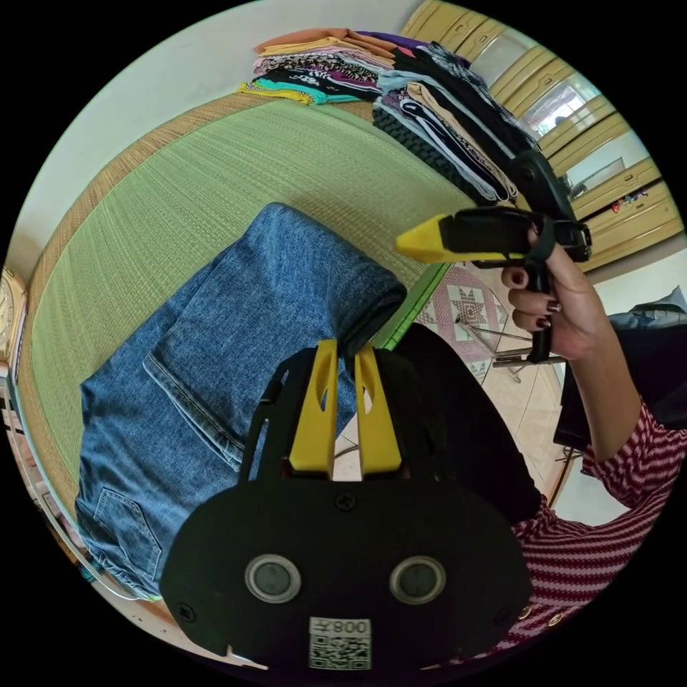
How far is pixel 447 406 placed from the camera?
0.218m

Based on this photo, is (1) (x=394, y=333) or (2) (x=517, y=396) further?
(2) (x=517, y=396)

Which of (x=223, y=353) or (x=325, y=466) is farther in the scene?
(x=223, y=353)

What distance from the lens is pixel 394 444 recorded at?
0.069 meters

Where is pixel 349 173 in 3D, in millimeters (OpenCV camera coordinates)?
(5, -336, 293)

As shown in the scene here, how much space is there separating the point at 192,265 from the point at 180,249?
44mm

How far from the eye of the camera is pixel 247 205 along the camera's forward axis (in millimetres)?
241

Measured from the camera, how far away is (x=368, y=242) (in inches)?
10.82

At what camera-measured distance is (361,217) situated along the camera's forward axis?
28.0 centimetres

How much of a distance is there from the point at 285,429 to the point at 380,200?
1.258 ft

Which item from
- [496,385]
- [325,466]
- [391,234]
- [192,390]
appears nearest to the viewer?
[325,466]

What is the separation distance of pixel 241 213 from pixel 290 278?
170 mm

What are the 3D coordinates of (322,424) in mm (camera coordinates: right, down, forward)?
(-10, 28, 76)

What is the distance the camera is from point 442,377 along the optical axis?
0.232m

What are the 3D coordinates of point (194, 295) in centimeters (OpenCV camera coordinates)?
(-18.6, -6.9, 19.8)

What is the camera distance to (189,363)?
190 millimetres

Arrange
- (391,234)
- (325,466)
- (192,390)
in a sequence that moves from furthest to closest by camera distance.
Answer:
(391,234), (192,390), (325,466)

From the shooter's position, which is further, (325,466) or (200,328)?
(200,328)

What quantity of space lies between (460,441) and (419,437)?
0.181 meters

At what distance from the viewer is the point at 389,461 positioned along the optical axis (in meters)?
0.063

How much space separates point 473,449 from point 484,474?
1.38 inches

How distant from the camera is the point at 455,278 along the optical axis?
1030 mm

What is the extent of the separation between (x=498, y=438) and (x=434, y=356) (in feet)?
0.449
